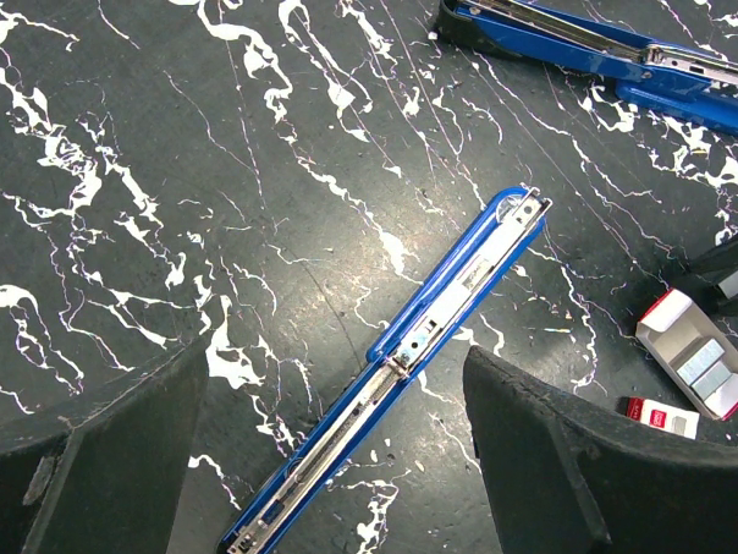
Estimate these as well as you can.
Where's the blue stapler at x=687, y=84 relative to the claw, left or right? Confirmed: right.
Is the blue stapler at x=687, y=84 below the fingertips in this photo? No.
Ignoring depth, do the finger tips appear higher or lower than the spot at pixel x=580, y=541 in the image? The finger tips are higher in the image.
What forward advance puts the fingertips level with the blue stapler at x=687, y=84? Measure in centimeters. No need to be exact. 23 cm ahead.
